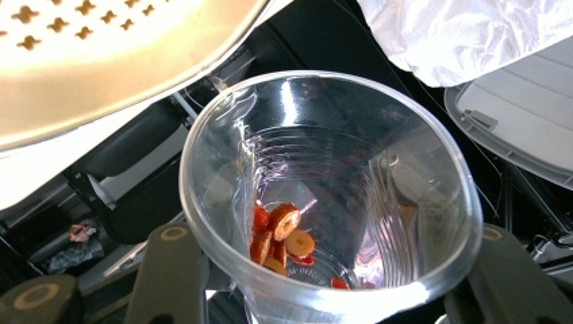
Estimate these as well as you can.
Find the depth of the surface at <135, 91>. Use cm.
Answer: Looks like 13.9 centimetres.
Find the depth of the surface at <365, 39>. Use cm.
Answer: Looks like 149.8 centimetres.
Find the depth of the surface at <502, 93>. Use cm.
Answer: Looks like 28.7 centimetres.
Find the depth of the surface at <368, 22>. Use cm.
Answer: Looks like 26.2 centimetres.
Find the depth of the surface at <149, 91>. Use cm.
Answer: Looks like 14.4 centimetres.
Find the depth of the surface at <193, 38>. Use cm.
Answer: Looks like 15.4 centimetres.
